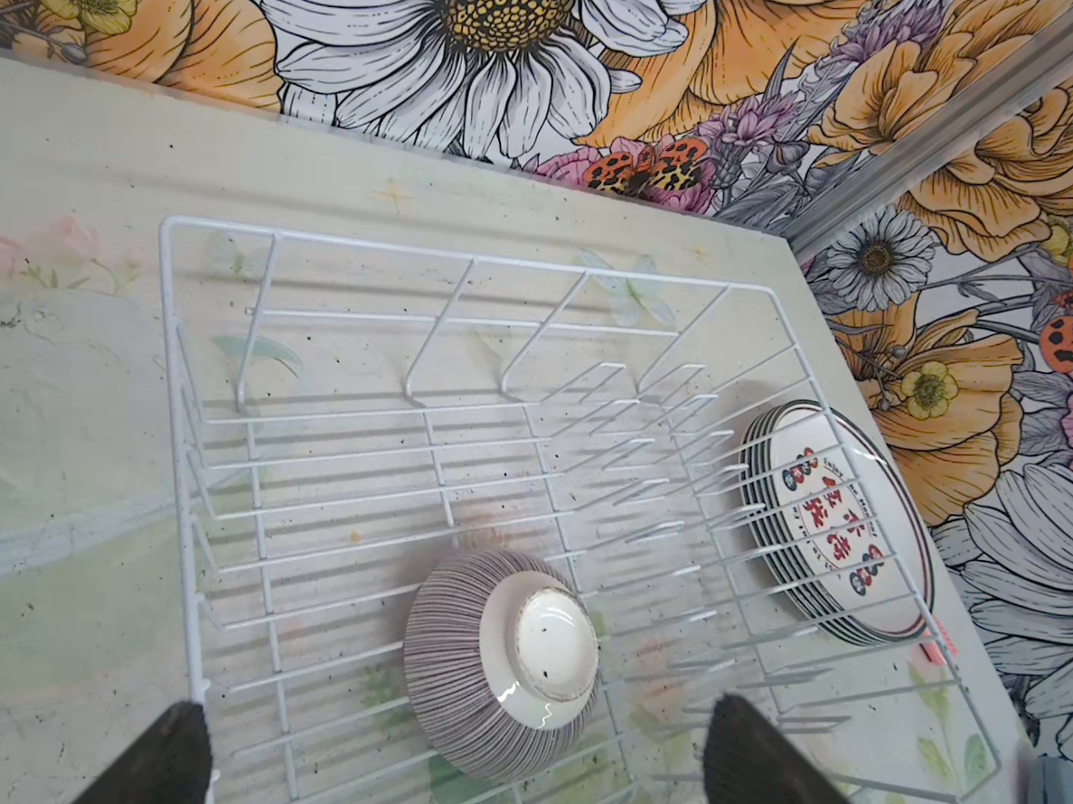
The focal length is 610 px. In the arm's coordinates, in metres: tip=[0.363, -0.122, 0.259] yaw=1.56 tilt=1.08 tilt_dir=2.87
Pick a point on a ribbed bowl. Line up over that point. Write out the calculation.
Ribbed bowl: pixel (504, 667)
Spot straight below the gripper: (218, 780)
Offset right in the picture ≈ 0.111 m
Offset up in the picture ≈ 0.042 m
Picture right, in the arm's axes = (cos(yaw), sin(yaw)) = (cos(1.56), sin(1.56)) = (0.011, 1.000)
Picture up, in the arm's axes = (-sin(yaw), cos(yaw)) = (-1.000, 0.011)
Move = offset right · picture right + offset up · picture up = 0.111 · (0.011, 1.000) + 0.042 · (-1.000, 0.011) = (-0.041, 0.111) m
Target = tip + move = (0.363, -0.122) + (-0.041, 0.111) = (0.322, -0.011) m
Length of the move = √((-0.041)² + 0.111²) = 0.118 m
Already lined up (within 0.02 m)? 0.118 ≥ 0.02, so no
